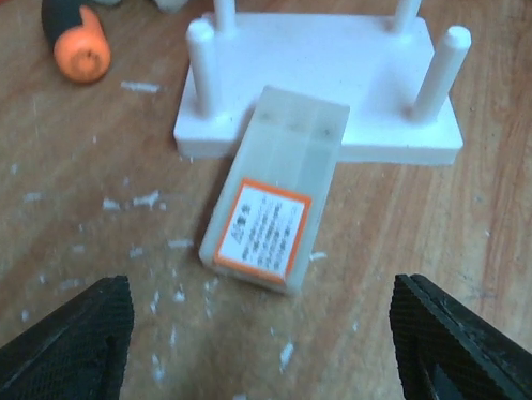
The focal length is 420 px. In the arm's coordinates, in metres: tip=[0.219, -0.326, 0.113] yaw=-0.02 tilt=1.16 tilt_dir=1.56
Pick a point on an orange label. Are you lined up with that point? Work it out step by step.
Orange label: at (276, 191)
Where the gripper would land if it went straight down: (267, 387)
Offset right in the picture ≈ 0.006 m
Offset up in the picture ≈ 0.076 m
Picture right, in the arm's axes = (cos(yaw), sin(yaw)) = (cos(-0.02), sin(-0.02)) = (1.000, -0.020)
Picture up, in the arm's axes = (-sin(yaw), cos(yaw)) = (0.020, 1.000)
Move = offset right × picture right + offset up × picture up = 0.006 × (1.000, -0.020) + 0.076 × (0.020, 1.000) = (0.008, 0.076) m
New position = tip + move = (0.219, -0.326) + (0.008, 0.076) = (0.227, -0.250) m
Length of the move = √(0.008² + 0.076²) = 0.076 m
Lined up (within 0.02 m)? 0.076 ≥ 0.02, so no
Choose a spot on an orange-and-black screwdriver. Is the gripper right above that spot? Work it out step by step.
Orange-and-black screwdriver: at (78, 25)
Where the gripper would land if it went straight down: (267, 387)
Offset right in the picture ≈ -0.114 m
Offset up in the picture ≈ 0.190 m
Picture right, in the arm's axes = (cos(yaw), sin(yaw)) = (cos(-0.02), sin(-0.02)) = (1.000, -0.020)
Picture up, in the arm's axes = (-sin(yaw), cos(yaw)) = (0.020, 1.000)
Move = offset right × picture right + offset up × picture up = -0.114 × (1.000, -0.020) + 0.190 × (0.020, 1.000) = (-0.110, 0.192) m
New position = tip + move = (0.219, -0.326) + (-0.110, 0.192) = (0.109, -0.134) m
Length of the move = √((-0.110)² + 0.192²) = 0.221 m
Lined up (within 0.02 m)? 0.221 ≥ 0.02, so no
